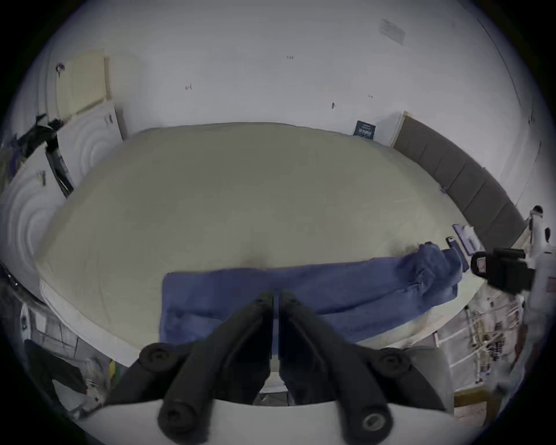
Depth estimate for the spot at x=188, y=189, please. Answer in a sentence. I'd say 40.5 cm.
Kindly provide the distance between the spot at x=258, y=123 and the spot at x=171, y=223. Tell me briefly. 87.7 cm or so.
Please give distance of the spot at x=167, y=133 from the spot at x=170, y=326. Tell me briefly. roughly 103.4 cm
quick check: the spot at x=368, y=306 or the spot at x=258, y=123 closer to cam? Answer in a sentence. The spot at x=368, y=306 is nearer.
Could you estimate how far the spot at x=344, y=313 is from the camera? Tell me briefly. Somewhere near 21.8 cm.
